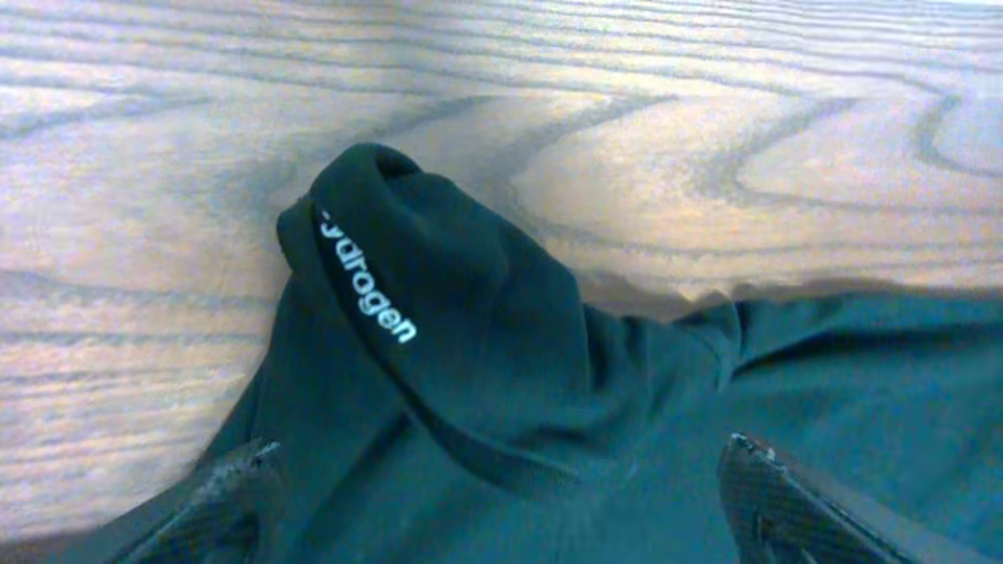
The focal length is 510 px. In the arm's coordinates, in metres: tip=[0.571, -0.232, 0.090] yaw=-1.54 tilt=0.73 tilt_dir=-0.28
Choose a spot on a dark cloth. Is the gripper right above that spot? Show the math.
Dark cloth: at (517, 390)
Spot straight below the gripper: (443, 438)
Gap right in the image ≈ 0.021 m
Gap up in the image ≈ 0.015 m
Image right, in the arm's axes = (cos(yaw), sin(yaw)) = (cos(-1.54), sin(-1.54)) = (0.031, -1.000)
Image up, in the arm's axes = (-sin(yaw), cos(yaw)) = (1.000, 0.031)
Move = gap right * image right + gap up * image up = 0.021 * (0.031, -1.000) + 0.015 * (1.000, 0.031) = (0.016, -0.021) m
Target = tip + move = (0.571, -0.232) + (0.016, -0.021) = (0.587, -0.253) m
Length of the move = sqrt(0.016^2 + (-0.021)^2) = 0.026 m
Lined up (within 0.02 m)? 0.026 >= 0.02, so no
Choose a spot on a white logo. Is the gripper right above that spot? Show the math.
White logo: at (369, 290)
Spot straight below the gripper: (443, 438)
Gap right in the image ≈ -0.027 m
Gap up in the image ≈ 0.045 m
Image right, in the arm's axes = (cos(yaw), sin(yaw)) = (cos(-1.54), sin(-1.54)) = (0.031, -1.000)
Image up, in the arm's axes = (-sin(yaw), cos(yaw)) = (1.000, 0.031)
Move = gap right * image right + gap up * image up = -0.027 * (0.031, -1.000) + 0.045 * (1.000, 0.031) = (0.044, 0.028) m
Target = tip + move = (0.571, -0.232) + (0.044, 0.028) = (0.615, -0.204) m
Length of the move = sqrt(0.044^2 + 0.028^2) = 0.052 m
Lined up (within 0.02 m)? 0.052 >= 0.02, so no
